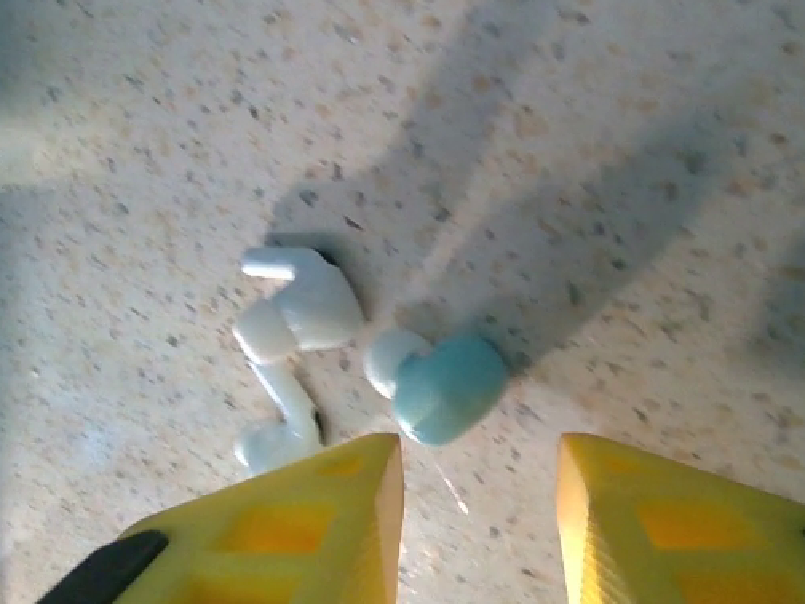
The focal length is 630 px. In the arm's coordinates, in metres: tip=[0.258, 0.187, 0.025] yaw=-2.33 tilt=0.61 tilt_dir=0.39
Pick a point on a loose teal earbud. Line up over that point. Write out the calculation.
Loose teal earbud: pixel (444, 384)
Going straight down, the gripper lands at: (528, 419)
Error right in the image ≈ -0.010 m
Error up in the image ≈ 0.009 m
Image right, in the arm's axes = (cos(yaw), sin(yaw)) = (cos(-2.33), sin(-2.33)) = (-0.688, -0.725)
Image up, in the arm's axes = (-sin(yaw), cos(yaw)) = (0.725, -0.688)
Move = error right * image right + error up * image up = -0.010 * (-0.688, -0.725) + 0.009 * (0.725, -0.688) = (0.013, 0.001) m
Target = tip + move = (0.258, 0.187) + (0.013, 0.001) = (0.271, 0.188) m
Length of the move = sqrt(0.013^2 + 0.001^2) = 0.013 m
Lined up before the move (within 0.02 m)? 0.013 < 0.02, so yes
